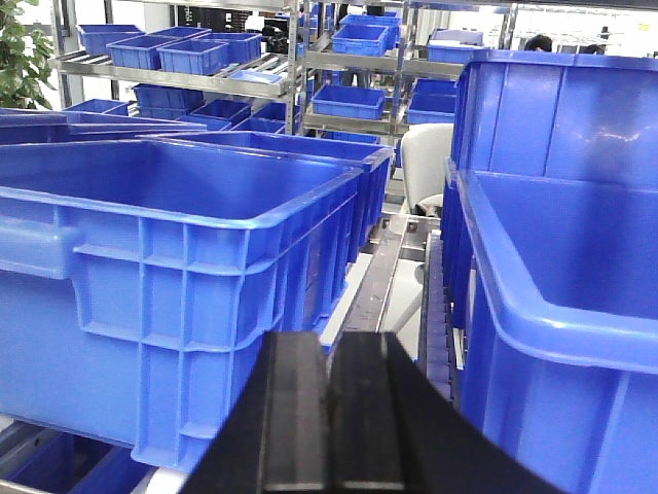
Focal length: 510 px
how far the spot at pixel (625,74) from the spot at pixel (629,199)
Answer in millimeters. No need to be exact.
139 millimeters
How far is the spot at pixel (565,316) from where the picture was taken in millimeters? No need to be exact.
192 millimeters
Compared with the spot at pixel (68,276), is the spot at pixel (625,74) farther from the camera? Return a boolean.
True
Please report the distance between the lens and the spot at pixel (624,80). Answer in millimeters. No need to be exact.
573 millimeters
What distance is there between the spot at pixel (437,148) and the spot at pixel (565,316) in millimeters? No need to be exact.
1475 millimeters
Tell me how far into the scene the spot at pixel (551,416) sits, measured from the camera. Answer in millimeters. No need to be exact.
208 millimeters
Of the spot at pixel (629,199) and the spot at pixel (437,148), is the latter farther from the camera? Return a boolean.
True
